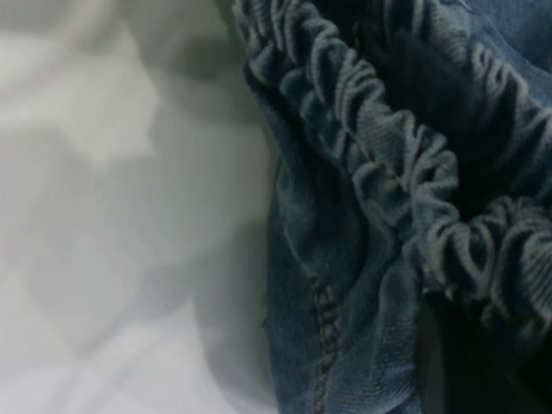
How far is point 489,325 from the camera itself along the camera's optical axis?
11.2 centimetres

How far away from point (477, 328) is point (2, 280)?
0.156 metres

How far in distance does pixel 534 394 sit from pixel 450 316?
21mm

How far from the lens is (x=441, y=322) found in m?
0.108

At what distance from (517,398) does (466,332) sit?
0.063 feet

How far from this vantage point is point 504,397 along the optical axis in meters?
0.084

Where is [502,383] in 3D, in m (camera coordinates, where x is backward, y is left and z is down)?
(-0.090, -0.037, 0.029)

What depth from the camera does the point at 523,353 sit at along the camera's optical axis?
102mm

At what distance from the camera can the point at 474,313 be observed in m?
0.115

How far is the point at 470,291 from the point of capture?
0.379ft

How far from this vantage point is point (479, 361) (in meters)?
0.095

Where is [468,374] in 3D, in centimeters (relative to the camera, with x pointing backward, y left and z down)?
(-9.0, -3.2, 2.7)

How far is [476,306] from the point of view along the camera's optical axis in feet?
0.385

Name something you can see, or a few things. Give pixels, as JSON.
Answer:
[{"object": "waistband", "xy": [388, 165]}]
